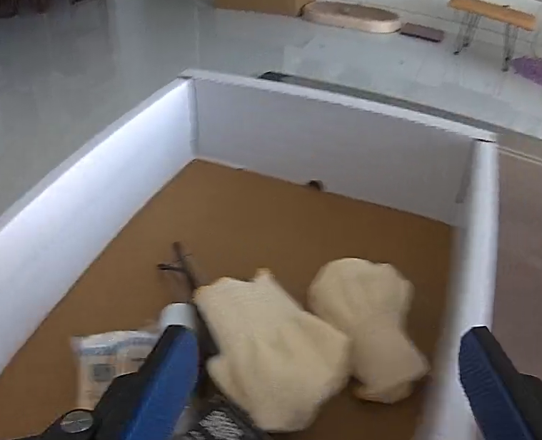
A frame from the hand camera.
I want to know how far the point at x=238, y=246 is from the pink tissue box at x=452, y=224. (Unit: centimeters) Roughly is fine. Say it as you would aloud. no pink tissue box in view
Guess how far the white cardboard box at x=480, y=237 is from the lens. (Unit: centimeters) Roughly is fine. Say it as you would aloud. twenty-five centimetres
